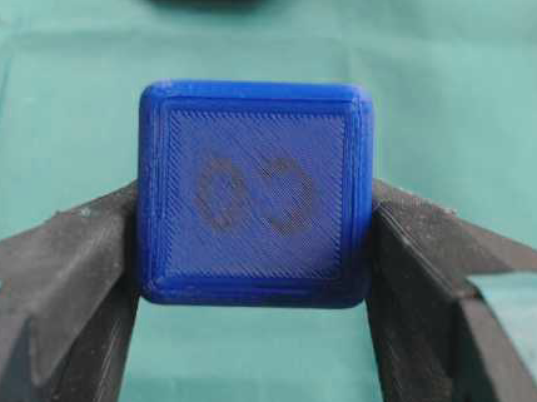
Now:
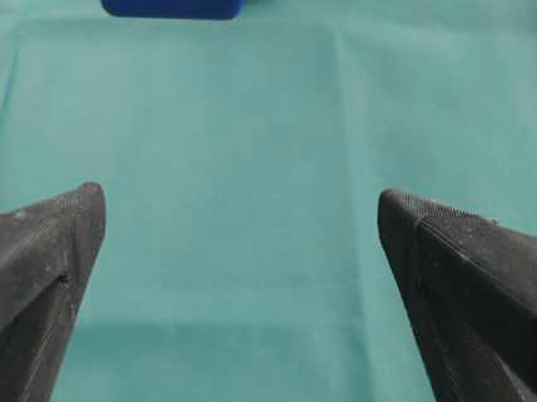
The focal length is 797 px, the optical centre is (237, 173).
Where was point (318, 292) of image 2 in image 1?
[328, 341]
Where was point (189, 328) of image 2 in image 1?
[189, 383]
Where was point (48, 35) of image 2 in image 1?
[40, 50]
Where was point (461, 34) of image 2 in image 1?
[482, 49]
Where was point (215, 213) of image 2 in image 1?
hidden
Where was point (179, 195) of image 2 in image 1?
hidden
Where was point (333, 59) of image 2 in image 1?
[345, 77]
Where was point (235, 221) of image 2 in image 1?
hidden
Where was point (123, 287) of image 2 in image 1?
hidden
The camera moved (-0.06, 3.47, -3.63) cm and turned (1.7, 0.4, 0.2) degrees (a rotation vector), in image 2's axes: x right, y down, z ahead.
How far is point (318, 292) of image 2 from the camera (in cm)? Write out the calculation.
Match in image 1: (328, 341)
Lens distortion: small
With the camera's turn undone = (328, 341) rotated by (-1.7, -0.4, -0.2) degrees = (324, 365)
Disparity in y = 365 - 292 = 73 px
Pixels from centre = 365 - 173 = 192 px
Depth = (focal length * move down - pixels from centre * move ahead) / disparity = (797 * 3.47 - 192 * (-3.63)) / 73 = (2765.59 - (-696.96)) / 73 = 3462.55 / 73 = 47.4 cm
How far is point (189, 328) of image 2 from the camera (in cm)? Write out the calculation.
Match in image 1: (189, 383)
Lens distortion: small
With the camera's turn undone = (189, 383) rotated by (-1.7, -0.4, -0.2) degrees = (184, 409)
Disparity in y = 409 - 328 = 81 px
Pixels from centre = 409 - 173 = 236 px
Depth = (focal length * move down - pixels from centre * move ahead) / disparity = (797 * 3.47 - 236 * (-3.63)) / 81 = (2765.59 - (-856.68)) / 81 = 3622.27 / 81 = 44.7 cm
